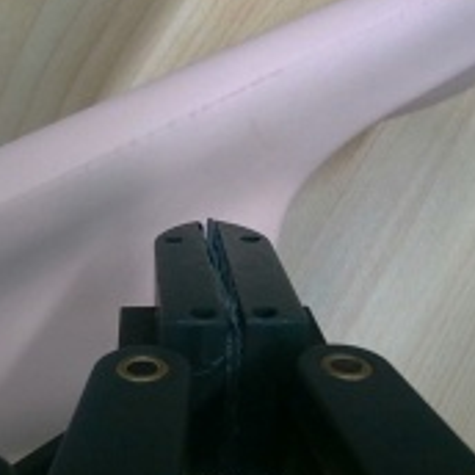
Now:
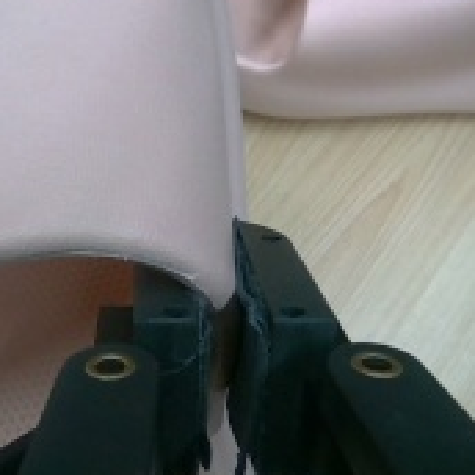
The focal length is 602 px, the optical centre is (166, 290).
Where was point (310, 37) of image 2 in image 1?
out of view
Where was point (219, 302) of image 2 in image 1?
moved
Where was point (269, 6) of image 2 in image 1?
out of view
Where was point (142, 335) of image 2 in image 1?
on the gripper
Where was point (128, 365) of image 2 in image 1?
on the gripper
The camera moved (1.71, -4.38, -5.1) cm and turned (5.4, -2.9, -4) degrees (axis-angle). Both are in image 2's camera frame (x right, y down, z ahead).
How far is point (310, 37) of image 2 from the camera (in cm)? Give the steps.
Match in image 1: out of view, so can't triangulate
Estimated depth ≈ 24.9 cm
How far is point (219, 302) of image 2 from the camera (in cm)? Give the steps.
Match in image 1: it moved, so can't triangulate
Estimated depth ≈ 9.9 cm
